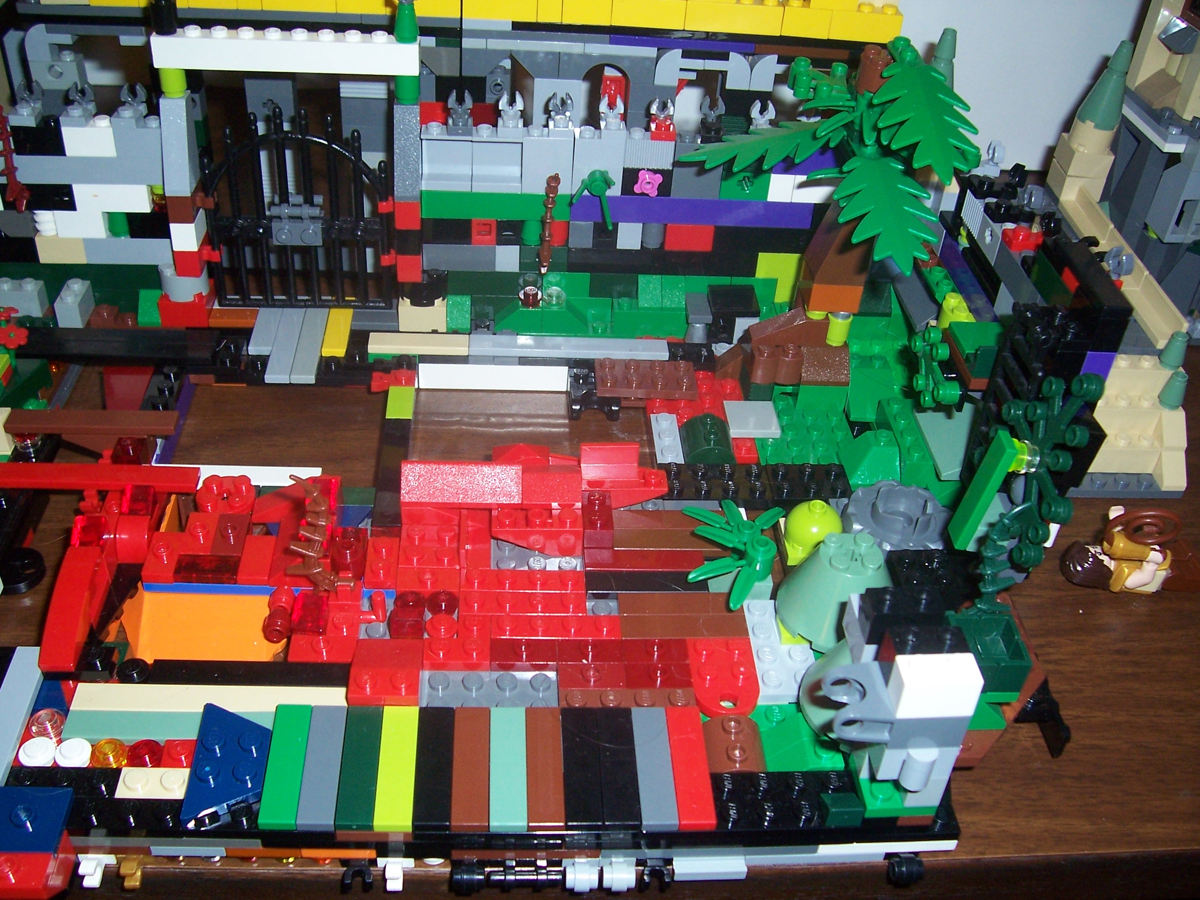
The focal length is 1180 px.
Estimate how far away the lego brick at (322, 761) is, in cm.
25.6
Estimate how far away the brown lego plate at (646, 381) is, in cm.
39.2
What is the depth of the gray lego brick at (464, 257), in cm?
39.3
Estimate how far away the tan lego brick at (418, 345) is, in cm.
37.8
